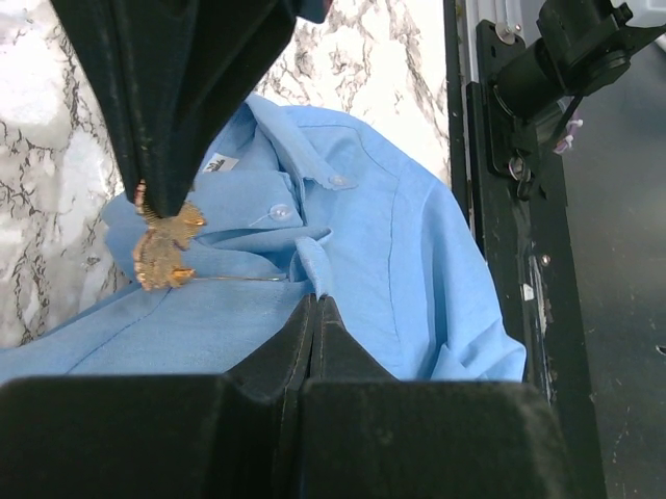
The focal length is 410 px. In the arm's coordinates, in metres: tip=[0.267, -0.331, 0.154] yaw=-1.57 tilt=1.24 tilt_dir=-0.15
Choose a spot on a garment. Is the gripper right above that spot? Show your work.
Garment: pixel (323, 208)
Spot straight below the gripper: (243, 345)
Offset right in the image ≈ 0.048 m
Offset up in the image ≈ 0.100 m
Image right, in the arm's axes = (cos(yaw), sin(yaw)) = (cos(-1.57), sin(-1.57)) = (0.001, -1.000)
Image up, in the arm's axes = (-sin(yaw), cos(yaw)) = (1.000, 0.001)
Move = offset right · image right + offset up · image up = 0.048 · (0.001, -1.000) + 0.100 · (1.000, 0.001) = (0.100, -0.048) m
New position = tip + move = (0.267, -0.331) + (0.100, -0.048) = (0.367, -0.379) m
Distance to move = √(0.100² + (-0.048)²) = 0.111 m
Lined up (within 0.02 m)? 0.111 ≥ 0.02, so no
